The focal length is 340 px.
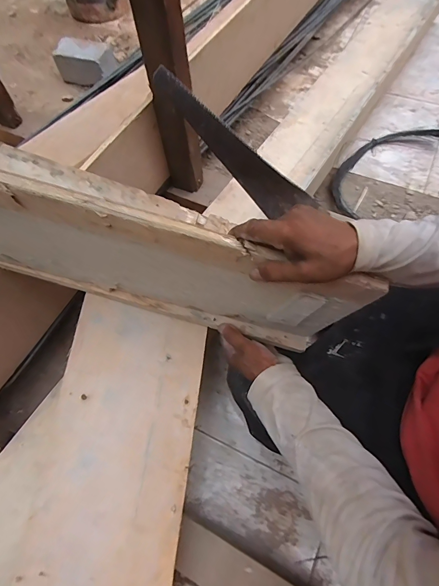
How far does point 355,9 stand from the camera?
4.622 ft

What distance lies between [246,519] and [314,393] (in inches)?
11.71

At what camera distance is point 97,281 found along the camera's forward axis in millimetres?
506

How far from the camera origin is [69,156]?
0.77m

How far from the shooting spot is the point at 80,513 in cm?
45.5

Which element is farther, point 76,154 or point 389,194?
point 389,194

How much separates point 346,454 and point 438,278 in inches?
8.88

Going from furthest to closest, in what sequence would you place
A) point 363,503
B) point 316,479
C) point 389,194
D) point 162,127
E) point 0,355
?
point 389,194 → point 162,127 → point 0,355 → point 316,479 → point 363,503

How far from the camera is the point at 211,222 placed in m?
0.61

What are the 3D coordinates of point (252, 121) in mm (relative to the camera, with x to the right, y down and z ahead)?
(108, -553, 1100)

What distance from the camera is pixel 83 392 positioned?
49.5cm

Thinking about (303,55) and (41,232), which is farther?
(303,55)

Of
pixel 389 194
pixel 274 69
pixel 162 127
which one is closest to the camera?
pixel 162 127

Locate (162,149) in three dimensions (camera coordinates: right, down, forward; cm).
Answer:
(-12.7, -31.7, 75.4)

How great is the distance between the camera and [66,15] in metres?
1.43

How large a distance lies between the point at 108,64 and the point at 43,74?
0.969ft

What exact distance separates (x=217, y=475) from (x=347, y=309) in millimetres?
406

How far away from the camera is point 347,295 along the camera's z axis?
0.42 metres

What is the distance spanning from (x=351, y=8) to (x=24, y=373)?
1.77m

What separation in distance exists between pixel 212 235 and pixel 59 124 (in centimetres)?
73.3

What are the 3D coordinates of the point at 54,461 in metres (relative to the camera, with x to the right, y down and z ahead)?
(-0.228, 0.232, 0.471)

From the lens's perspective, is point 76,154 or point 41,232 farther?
point 76,154

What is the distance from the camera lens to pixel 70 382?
495mm
